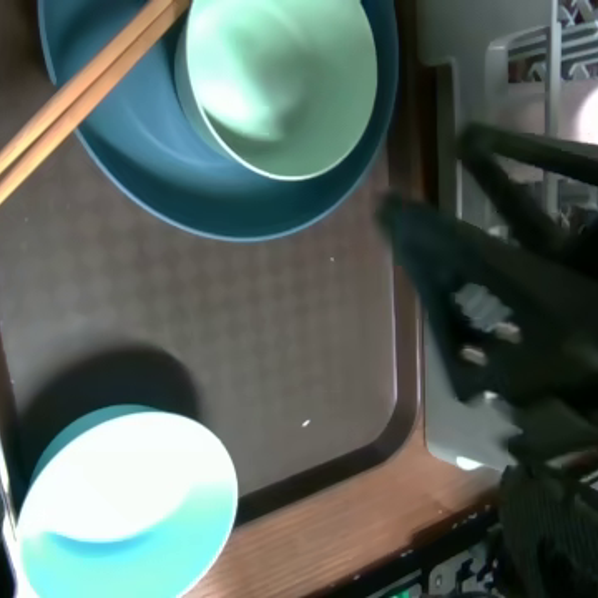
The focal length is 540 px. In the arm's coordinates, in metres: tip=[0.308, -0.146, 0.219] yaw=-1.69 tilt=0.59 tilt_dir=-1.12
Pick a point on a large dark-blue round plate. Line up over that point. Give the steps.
Large dark-blue round plate: pixel (196, 190)
Spot straight below the gripper: (37, 304)
Gap right in the picture ≈ 0.090 m
Gap up in the picture ≈ 0.062 m
Picture right, in the arm's axes = (cos(yaw), sin(yaw)) = (cos(-1.69), sin(-1.69)) = (-0.119, -0.993)
Picture up, in the arm's axes = (-sin(yaw), cos(yaw)) = (0.993, -0.119)
Move = gap right · picture right + gap up · picture up = 0.090 · (-0.119, -0.993) + 0.062 · (0.993, -0.119) = (0.051, -0.097) m
Goal = tip + move = (0.308, -0.146) + (0.051, -0.097) = (0.359, -0.243) m
Distance to move = √(0.051² + (-0.097)²) = 0.110 m
Lined up already (within 0.02 m)? 0.110 ≥ 0.02, so no
